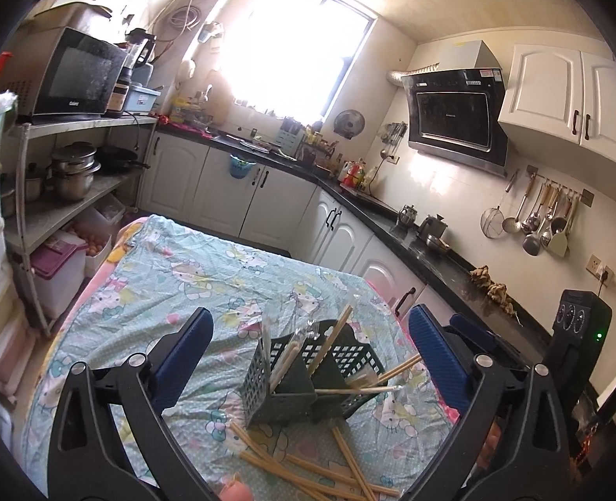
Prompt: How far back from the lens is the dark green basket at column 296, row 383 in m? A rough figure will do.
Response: The dark green basket at column 296, row 383 sits about 0.3 m away.

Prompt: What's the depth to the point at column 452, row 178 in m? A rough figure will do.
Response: Estimated at 1.3 m.

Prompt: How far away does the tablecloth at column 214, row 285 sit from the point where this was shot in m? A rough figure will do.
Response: Looks like 0.5 m.

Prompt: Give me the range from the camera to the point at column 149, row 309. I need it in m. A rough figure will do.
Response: About 0.3 m from the camera.

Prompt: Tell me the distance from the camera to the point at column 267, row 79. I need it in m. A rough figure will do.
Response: Its depth is about 1.8 m.

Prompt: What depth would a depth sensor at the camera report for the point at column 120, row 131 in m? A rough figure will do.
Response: 1.1 m.

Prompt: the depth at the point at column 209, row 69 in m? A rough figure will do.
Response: Roughly 1.5 m.

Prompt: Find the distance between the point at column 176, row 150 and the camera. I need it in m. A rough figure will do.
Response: 1.3 m from the camera.

